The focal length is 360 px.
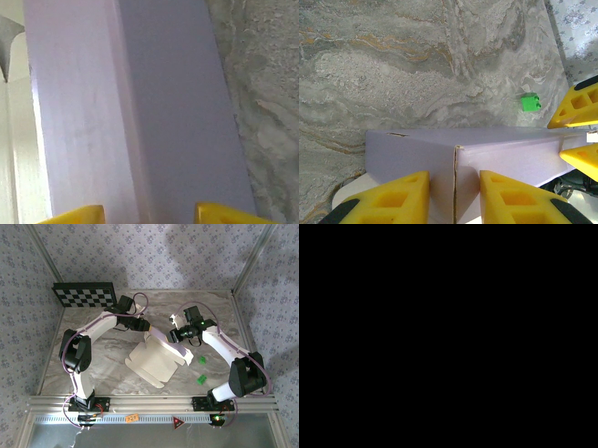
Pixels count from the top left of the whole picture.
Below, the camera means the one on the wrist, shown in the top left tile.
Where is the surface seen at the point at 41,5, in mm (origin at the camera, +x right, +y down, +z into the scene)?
(-36, -36, 116)

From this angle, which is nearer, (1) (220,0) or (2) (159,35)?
(2) (159,35)

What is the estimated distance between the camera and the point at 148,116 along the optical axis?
0.10m

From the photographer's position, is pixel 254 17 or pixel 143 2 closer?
pixel 143 2

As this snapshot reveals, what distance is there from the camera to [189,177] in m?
0.12

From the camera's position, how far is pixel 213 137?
6.40 inches

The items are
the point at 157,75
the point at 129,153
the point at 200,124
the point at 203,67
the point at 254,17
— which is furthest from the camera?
the point at 254,17

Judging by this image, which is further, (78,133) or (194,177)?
(194,177)

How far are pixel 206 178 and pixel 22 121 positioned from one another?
0.659ft

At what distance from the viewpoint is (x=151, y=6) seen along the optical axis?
12.8 centimetres

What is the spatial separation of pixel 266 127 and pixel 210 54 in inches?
2.28

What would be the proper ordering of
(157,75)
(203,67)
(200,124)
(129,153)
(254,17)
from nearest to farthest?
(129,153) < (157,75) < (200,124) < (203,67) < (254,17)

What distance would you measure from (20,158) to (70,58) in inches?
8.09

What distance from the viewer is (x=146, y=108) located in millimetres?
102

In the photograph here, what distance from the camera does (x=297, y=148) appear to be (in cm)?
20.9

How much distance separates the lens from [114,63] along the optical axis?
0.10 m

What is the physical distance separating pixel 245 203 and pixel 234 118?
0.178 feet

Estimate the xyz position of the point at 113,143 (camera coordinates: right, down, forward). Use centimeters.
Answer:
(-1.0, 0.8, 9.7)

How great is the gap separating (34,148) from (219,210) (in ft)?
0.74

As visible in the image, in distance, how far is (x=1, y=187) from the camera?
0.29 metres

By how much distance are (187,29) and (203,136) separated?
5.4 centimetres

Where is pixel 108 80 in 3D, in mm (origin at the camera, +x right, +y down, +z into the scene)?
(-11, -9, 100)

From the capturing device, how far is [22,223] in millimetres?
279
